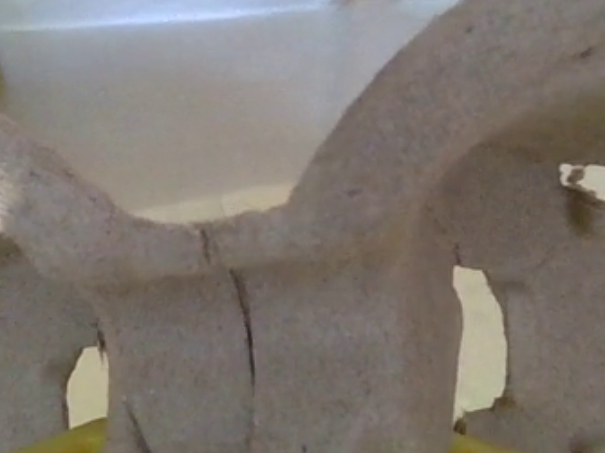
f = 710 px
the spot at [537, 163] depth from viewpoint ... 8 centimetres
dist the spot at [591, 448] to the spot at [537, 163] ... 4 centimetres
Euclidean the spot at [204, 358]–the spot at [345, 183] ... 2 centimetres
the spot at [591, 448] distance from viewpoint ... 9 centimetres
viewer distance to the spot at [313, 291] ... 6 centimetres
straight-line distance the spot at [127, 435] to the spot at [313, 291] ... 2 centimetres
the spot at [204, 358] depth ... 7 centimetres
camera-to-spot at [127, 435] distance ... 7 centimetres
